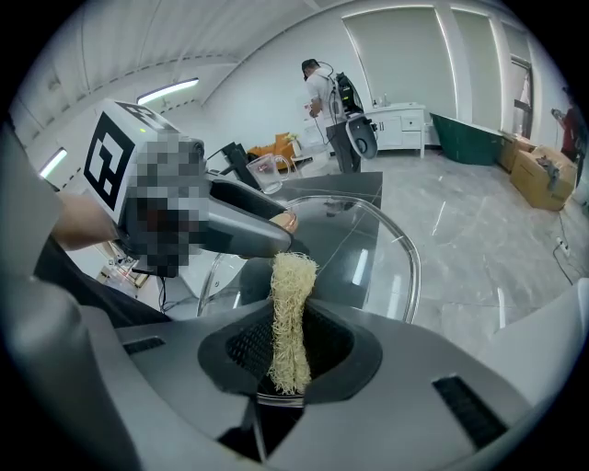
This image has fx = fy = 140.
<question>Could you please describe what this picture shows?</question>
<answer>A fisheye view shows a gripper holding a block of dried noodles near a large clear bowl, with another hand-held device on the left and a person wearing a backpack in the background of a bright room.</answer>
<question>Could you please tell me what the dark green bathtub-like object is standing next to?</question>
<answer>Cardboard boxes</answer>
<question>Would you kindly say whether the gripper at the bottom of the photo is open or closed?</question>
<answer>Closed on some dried noodles</answer>
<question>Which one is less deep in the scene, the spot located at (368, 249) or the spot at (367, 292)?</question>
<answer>spot at (367, 292)</answer>
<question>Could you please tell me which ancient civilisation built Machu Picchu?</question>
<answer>The Inca</answer>
